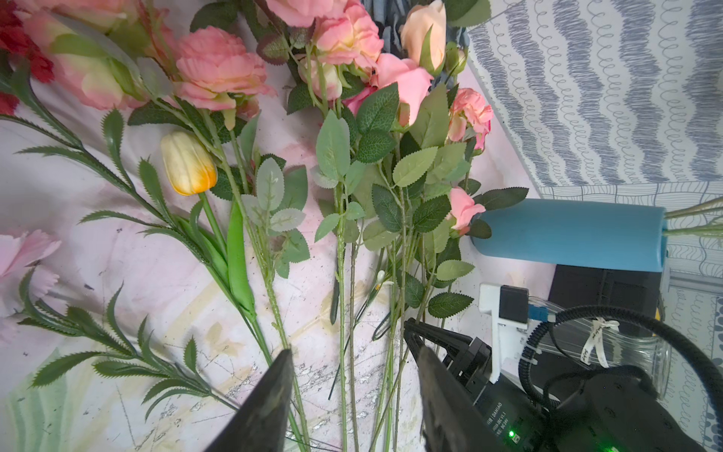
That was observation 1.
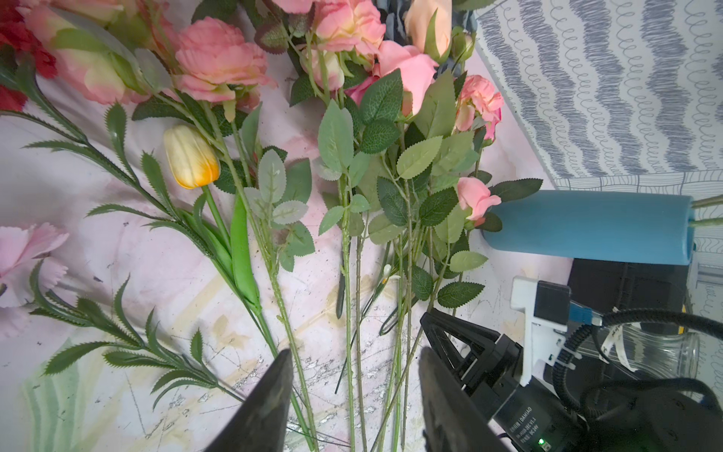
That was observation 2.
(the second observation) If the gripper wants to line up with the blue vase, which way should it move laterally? Right
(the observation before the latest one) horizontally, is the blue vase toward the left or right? Right
